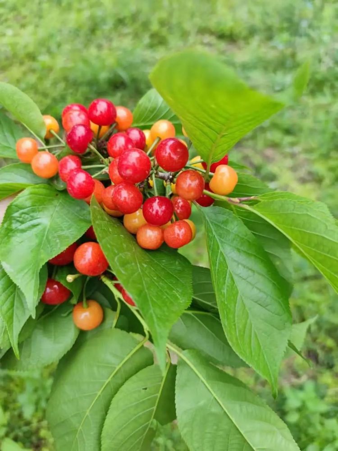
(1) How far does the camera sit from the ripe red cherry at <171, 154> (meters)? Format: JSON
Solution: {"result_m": 0.346}
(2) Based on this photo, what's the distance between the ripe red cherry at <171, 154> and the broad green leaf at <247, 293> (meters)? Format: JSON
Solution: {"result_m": 0.086}
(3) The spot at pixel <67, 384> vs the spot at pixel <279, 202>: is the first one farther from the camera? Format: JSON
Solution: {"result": true}
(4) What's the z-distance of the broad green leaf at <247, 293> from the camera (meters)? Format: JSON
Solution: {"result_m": 0.366}
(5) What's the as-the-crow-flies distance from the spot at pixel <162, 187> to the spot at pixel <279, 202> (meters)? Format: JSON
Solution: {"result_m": 0.070}
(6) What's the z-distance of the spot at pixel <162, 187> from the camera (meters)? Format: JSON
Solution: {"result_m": 0.386}
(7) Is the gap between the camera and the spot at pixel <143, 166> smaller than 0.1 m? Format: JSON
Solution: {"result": false}
